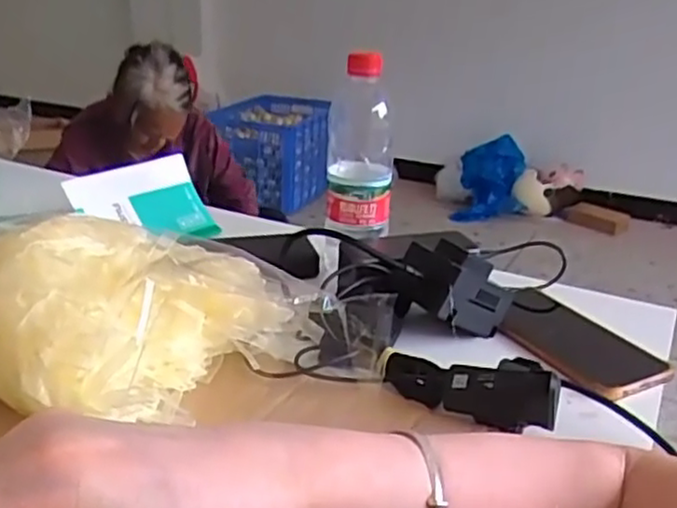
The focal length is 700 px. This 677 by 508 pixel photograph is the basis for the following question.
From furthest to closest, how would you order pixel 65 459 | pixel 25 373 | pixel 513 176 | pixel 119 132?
pixel 513 176 → pixel 119 132 → pixel 25 373 → pixel 65 459

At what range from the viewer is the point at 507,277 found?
686 mm

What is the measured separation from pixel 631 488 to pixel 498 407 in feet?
0.523

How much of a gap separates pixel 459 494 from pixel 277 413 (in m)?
0.238

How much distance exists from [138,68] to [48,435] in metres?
1.381

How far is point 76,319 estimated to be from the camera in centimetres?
44.9

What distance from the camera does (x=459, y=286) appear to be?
55.1 centimetres

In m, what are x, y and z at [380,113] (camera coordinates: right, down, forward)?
(0.040, -0.133, 0.665)

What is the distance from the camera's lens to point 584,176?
280.1 cm

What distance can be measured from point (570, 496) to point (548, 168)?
2674 millimetres

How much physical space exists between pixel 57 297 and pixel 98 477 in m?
0.296

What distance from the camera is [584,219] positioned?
2822 mm

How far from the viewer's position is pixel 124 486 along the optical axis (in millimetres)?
196

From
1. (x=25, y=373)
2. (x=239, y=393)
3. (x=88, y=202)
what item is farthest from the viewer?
(x=88, y=202)

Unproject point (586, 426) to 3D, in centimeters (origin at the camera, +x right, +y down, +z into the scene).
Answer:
(17.8, 12.3, 50.2)

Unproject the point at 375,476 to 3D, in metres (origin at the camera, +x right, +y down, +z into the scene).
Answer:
(0.013, 0.080, 0.253)

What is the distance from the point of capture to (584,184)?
281.8 cm

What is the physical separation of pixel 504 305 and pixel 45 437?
44.6 centimetres

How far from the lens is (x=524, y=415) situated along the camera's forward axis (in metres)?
0.457

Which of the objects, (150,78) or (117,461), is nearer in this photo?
(117,461)

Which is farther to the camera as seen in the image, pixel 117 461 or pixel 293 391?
pixel 293 391

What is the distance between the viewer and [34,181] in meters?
0.949

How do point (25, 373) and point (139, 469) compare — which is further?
point (25, 373)
